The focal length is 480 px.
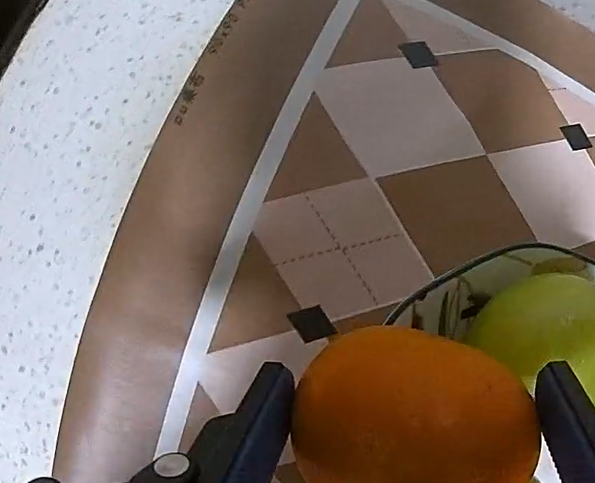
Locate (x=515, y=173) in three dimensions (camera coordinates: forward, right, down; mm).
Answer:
(185, 90, -29)

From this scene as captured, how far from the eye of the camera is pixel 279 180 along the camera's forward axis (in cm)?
17.9

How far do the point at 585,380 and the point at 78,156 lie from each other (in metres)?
0.198

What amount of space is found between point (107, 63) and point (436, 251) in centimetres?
15.5

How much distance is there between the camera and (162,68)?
181 millimetres

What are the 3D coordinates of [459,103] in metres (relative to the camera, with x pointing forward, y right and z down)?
(0.186, 0.066, -0.058)

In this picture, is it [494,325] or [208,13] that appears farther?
[208,13]

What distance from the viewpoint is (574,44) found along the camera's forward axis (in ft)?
0.629

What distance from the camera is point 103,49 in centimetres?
18.0

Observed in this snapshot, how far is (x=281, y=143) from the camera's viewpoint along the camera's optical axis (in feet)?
0.593

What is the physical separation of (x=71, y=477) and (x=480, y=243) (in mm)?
193

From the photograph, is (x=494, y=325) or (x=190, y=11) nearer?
(x=494, y=325)

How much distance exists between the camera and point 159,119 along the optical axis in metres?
0.179

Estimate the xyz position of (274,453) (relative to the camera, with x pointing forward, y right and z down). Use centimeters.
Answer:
(9.9, -0.7, 4.6)

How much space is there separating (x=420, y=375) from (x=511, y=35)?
0.171 meters

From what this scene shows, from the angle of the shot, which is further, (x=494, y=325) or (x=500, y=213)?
(x=500, y=213)

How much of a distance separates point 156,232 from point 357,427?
0.110 m

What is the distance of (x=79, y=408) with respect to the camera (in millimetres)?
167

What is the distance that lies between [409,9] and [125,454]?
21.7cm

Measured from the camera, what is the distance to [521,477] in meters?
0.091

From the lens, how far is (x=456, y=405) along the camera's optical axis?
93mm
